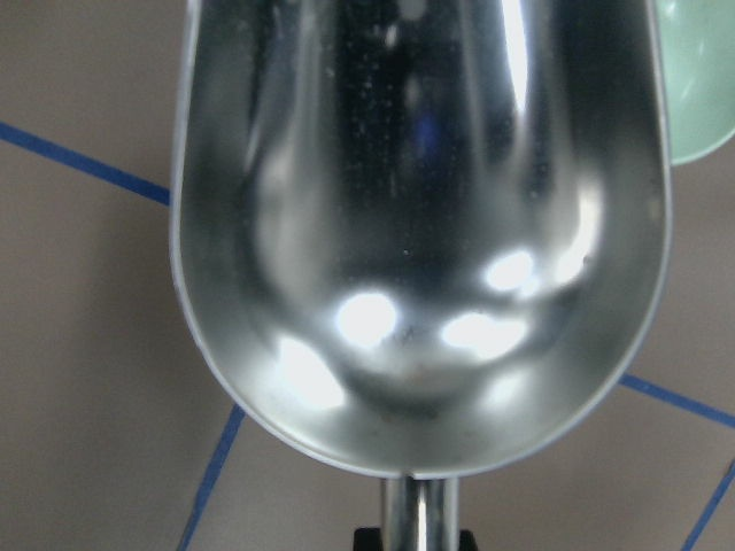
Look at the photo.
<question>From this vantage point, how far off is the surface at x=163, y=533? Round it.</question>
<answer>Approx. 38 cm.</answer>
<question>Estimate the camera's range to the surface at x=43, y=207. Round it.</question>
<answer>Approx. 32 cm.</answer>
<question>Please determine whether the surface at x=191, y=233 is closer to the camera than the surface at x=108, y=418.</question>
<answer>Yes.</answer>
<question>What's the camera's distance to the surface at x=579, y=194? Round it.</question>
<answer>Approx. 15 cm.</answer>
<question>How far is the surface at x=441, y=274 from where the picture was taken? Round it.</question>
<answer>Approx. 15 cm.</answer>
